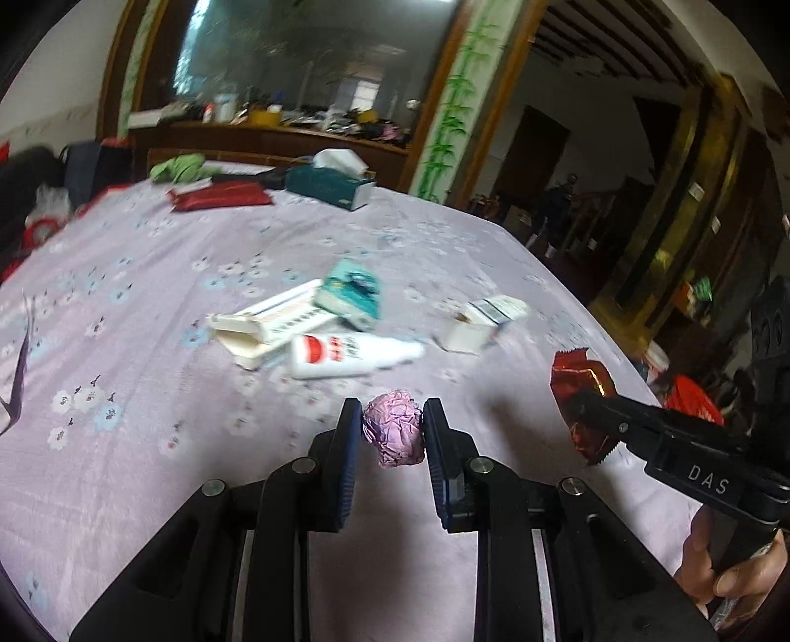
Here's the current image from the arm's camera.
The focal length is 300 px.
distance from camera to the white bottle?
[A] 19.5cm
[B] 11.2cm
A
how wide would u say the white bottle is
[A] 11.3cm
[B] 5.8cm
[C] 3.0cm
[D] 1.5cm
C
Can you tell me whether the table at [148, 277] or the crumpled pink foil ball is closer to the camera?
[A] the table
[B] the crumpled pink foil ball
B
